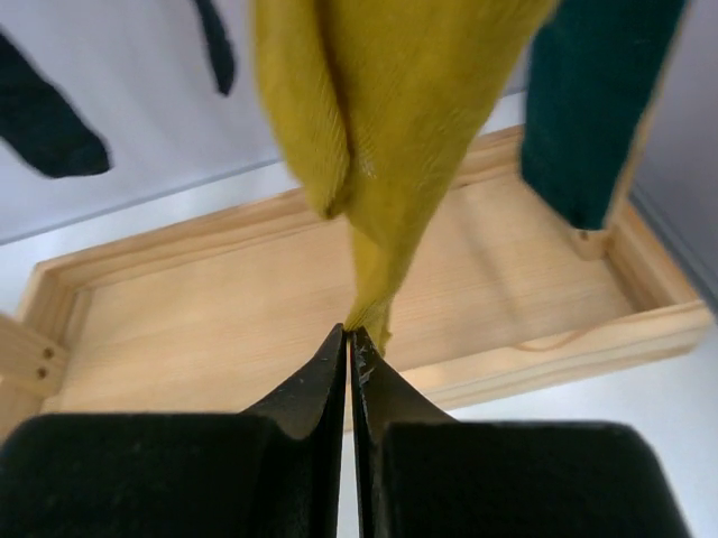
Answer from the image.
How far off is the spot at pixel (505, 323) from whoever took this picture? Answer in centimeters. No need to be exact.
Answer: 36
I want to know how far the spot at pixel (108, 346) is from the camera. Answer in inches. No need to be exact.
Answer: 17
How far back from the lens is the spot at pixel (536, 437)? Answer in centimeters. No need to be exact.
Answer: 3
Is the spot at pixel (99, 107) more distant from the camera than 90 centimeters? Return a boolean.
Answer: false
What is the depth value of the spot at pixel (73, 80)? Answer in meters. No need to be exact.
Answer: 0.48
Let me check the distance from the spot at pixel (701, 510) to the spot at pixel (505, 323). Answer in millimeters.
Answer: 164
